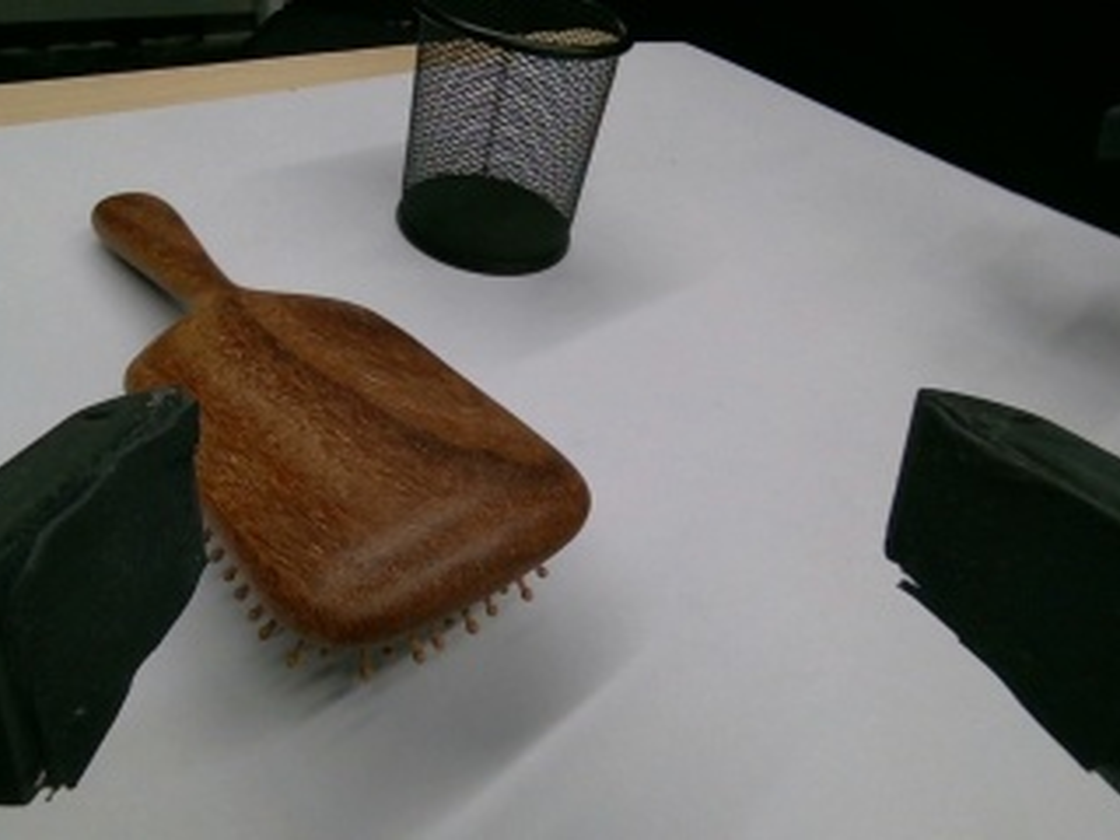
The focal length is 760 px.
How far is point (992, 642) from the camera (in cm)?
8.0
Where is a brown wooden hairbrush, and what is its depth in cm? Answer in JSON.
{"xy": [390, 498], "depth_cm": 16.8}
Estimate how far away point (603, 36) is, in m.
0.316
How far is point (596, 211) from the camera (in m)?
0.400
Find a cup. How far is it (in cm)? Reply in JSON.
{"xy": [516, 61], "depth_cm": 27.5}
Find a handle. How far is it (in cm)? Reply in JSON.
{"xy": [145, 232], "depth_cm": 27.1}
